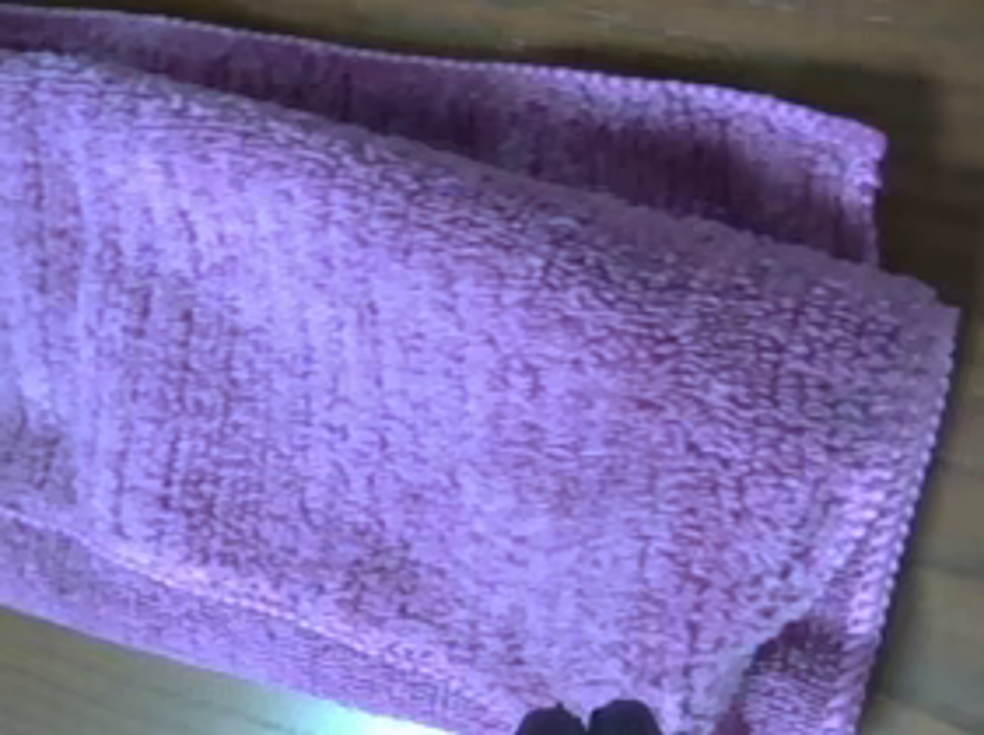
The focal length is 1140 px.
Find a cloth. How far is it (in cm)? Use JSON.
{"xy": [162, 344], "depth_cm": 18.4}
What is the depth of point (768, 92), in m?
0.169
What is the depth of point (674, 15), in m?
0.172
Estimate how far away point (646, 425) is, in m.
0.153
